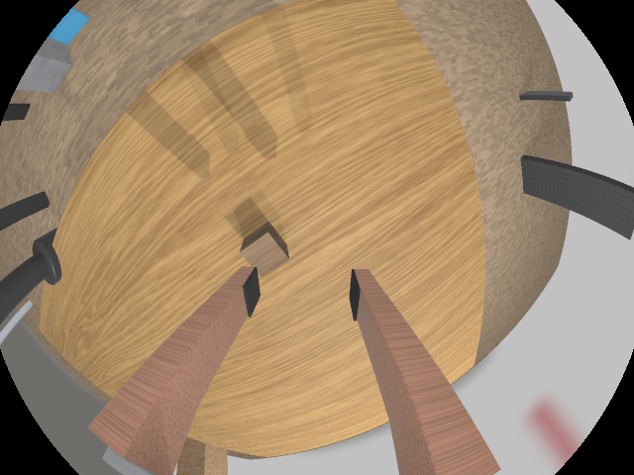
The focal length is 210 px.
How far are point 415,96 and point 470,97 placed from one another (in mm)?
1298

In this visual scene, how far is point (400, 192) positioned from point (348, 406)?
1.818 feet

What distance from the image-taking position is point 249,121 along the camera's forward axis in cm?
17.2

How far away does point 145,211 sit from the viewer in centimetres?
17.8

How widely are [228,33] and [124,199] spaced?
0.21m

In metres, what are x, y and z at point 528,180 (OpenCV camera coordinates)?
(1.894, -0.510, 1.132)

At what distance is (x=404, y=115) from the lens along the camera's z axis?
0.647ft

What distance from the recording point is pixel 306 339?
0.29 meters

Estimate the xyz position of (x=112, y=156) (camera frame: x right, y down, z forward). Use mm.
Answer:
(-234, -92, 144)

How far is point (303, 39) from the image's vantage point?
14.6cm

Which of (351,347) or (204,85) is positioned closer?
(204,85)

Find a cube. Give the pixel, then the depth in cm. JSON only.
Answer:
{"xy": [264, 249], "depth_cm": 18.9}

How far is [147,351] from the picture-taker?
0.25 meters

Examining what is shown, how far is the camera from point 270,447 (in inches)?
21.70

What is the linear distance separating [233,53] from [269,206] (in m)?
0.17

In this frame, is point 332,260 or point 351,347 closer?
point 332,260

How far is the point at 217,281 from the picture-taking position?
0.745ft

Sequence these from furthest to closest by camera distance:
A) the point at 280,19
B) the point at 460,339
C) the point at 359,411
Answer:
the point at 359,411
the point at 460,339
the point at 280,19
